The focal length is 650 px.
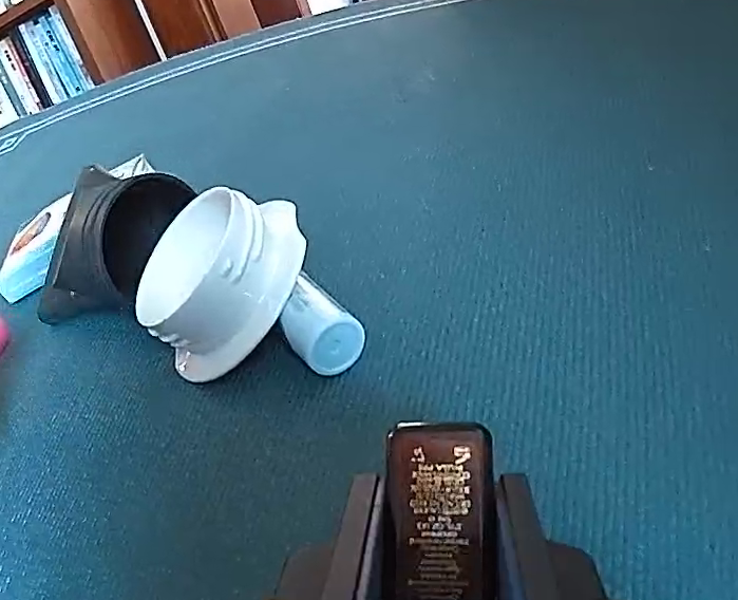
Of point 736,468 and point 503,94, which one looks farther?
point 503,94

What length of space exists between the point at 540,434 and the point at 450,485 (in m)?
0.05

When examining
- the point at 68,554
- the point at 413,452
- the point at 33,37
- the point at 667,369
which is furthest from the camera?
the point at 33,37

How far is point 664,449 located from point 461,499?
0.06 metres

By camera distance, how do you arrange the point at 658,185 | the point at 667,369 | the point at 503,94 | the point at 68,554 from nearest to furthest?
the point at 667,369 < the point at 68,554 < the point at 658,185 < the point at 503,94

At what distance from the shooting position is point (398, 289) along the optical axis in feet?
0.66

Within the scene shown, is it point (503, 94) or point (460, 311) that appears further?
point (503, 94)

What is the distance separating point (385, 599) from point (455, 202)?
152 millimetres

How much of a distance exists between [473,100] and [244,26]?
132.6cm

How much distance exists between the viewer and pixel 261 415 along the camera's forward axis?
184 mm

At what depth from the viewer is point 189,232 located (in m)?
0.21

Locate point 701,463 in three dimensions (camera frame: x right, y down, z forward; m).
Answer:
(0.074, 0.036, 0.127)

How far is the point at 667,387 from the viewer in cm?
14.4

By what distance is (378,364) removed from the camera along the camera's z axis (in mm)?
182

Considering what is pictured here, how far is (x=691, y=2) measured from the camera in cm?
29.0

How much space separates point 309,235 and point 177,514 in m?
0.11

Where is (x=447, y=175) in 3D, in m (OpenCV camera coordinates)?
(0.029, -0.046, 0.238)

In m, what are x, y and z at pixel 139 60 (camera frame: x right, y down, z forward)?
(-0.497, -0.509, 1.258)

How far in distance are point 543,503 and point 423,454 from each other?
1.53 inches

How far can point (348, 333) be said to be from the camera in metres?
0.18

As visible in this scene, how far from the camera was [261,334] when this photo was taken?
0.19 metres

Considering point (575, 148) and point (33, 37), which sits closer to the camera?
point (575, 148)

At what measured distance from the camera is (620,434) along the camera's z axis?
0.14m
